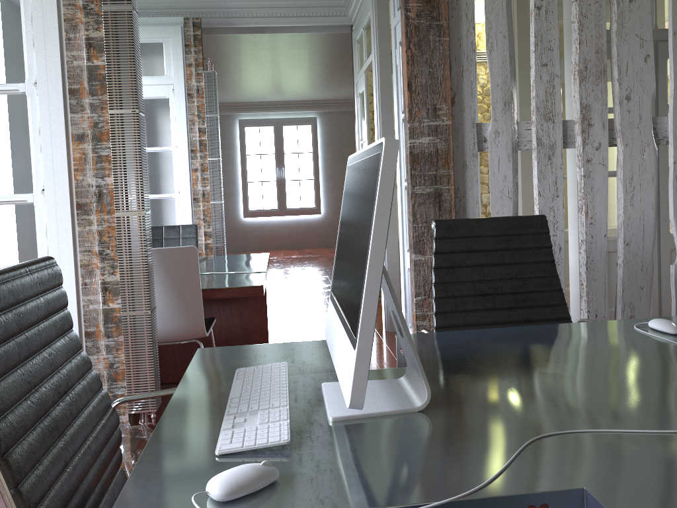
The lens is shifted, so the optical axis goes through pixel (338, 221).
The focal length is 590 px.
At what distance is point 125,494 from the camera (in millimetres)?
809

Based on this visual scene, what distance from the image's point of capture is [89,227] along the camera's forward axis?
2.31m

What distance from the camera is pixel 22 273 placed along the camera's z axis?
113 cm

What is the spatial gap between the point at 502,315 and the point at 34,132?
190 centimetres

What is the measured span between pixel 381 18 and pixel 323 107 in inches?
293

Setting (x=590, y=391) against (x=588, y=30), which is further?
(x=588, y=30)

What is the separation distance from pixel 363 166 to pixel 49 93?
1.73 m

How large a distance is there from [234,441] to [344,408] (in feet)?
0.73

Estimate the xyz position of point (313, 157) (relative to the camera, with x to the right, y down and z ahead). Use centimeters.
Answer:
(-51, -131, 1193)

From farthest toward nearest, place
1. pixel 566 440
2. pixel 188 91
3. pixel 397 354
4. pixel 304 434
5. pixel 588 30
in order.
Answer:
pixel 188 91 → pixel 588 30 → pixel 397 354 → pixel 304 434 → pixel 566 440

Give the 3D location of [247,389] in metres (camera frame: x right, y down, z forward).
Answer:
(-0.19, 0.34, 1.19)

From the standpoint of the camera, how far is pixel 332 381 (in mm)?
1249

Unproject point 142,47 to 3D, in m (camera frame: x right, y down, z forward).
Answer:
(-1.89, -1.68, 5.65)

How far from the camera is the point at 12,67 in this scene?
229 cm

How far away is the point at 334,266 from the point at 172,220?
4712 millimetres

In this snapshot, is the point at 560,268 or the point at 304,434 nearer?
the point at 304,434

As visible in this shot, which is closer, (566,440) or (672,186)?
(566,440)

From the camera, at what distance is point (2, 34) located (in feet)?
7.48

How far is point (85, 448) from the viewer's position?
116 cm

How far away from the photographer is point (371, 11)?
4620 mm

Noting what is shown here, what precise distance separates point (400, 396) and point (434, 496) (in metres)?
0.35

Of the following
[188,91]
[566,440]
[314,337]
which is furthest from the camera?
[188,91]

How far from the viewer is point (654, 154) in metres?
2.47
